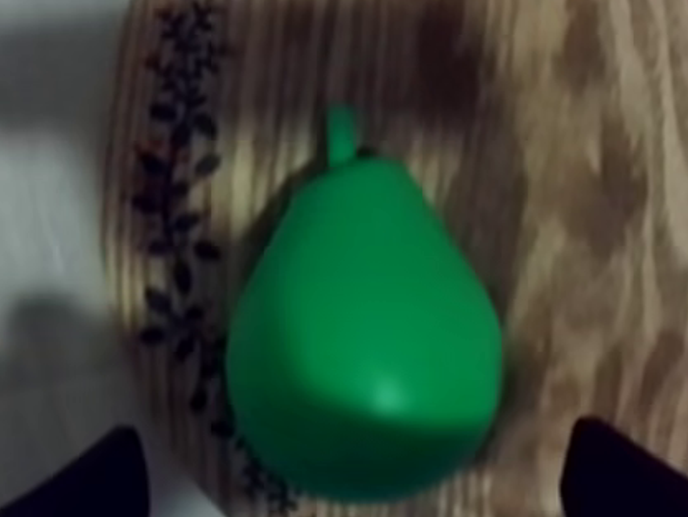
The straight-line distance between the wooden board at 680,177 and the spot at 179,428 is 18 cm.
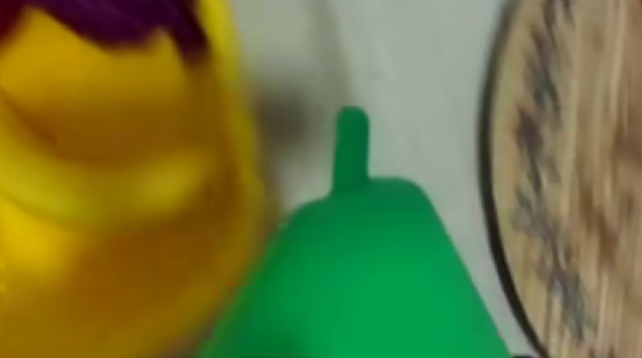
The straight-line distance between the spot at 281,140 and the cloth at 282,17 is 6 cm.
